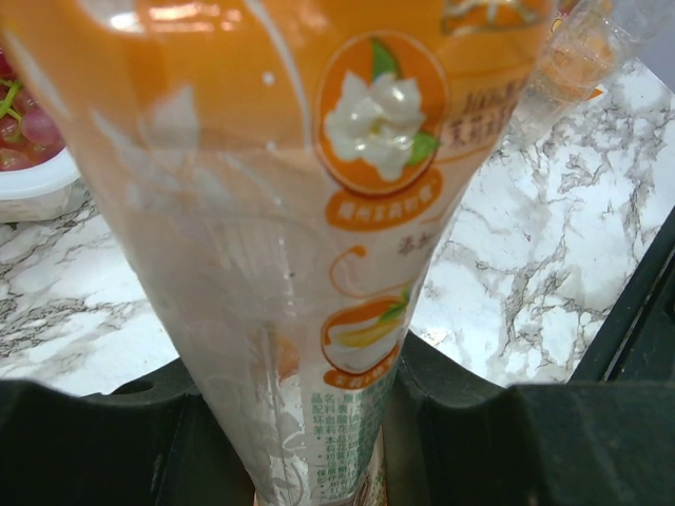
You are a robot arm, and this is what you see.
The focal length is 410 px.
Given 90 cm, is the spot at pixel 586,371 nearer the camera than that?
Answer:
yep
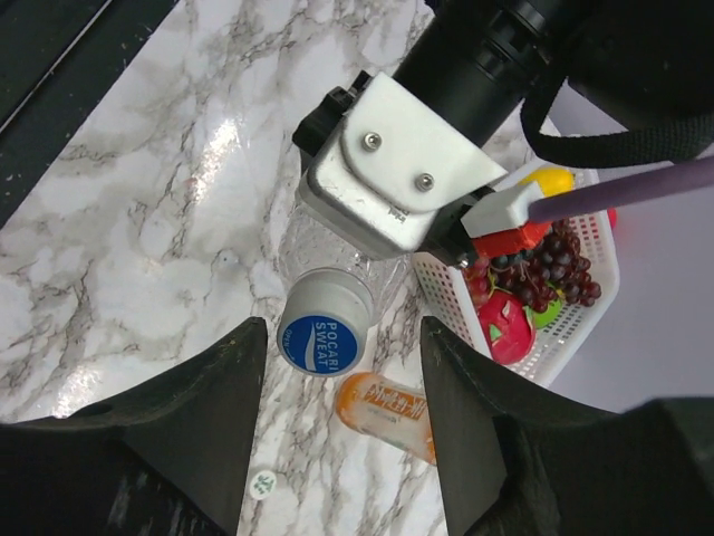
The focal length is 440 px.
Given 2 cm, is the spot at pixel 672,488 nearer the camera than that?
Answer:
nope
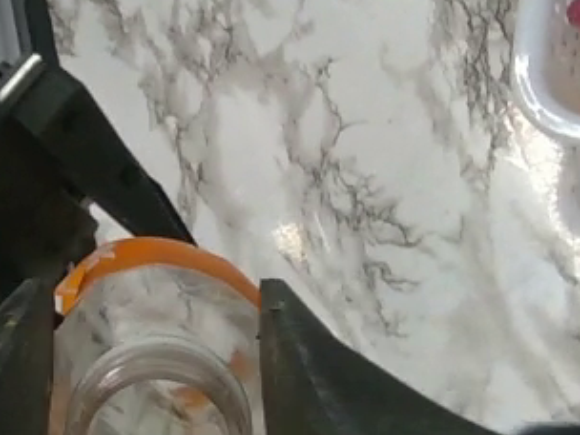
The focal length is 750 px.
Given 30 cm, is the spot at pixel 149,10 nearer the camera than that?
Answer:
nope
